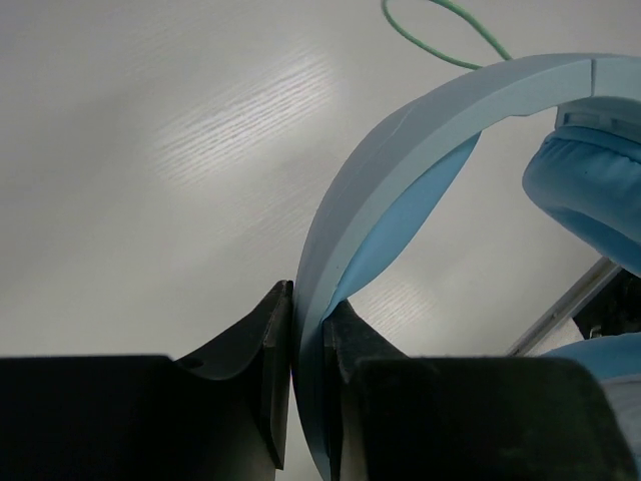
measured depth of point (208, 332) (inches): 14.0
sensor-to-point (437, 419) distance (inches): 1.2
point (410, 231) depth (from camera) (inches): 4.5
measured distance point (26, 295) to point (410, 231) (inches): 13.1
